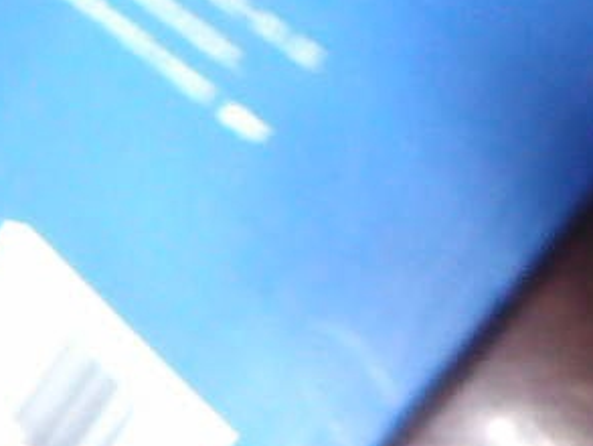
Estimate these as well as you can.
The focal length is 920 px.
1. Give me the range from the camera to the spot at pixel column 490, row 213.
0.125 m.
2. Would you say the spot at pixel column 492, row 96 or the spot at pixel column 65, row 59 is farther from the camera?
The spot at pixel column 65, row 59.
3. Quick one: depth of the spot at pixel column 454, row 303?
0.126 m.
4. is the camera less than 0.054 m away from the spot at pixel column 405, row 209
(yes/no)
No.
5. What's the camera's distance to the spot at pixel column 193, row 173?
0.141 m.
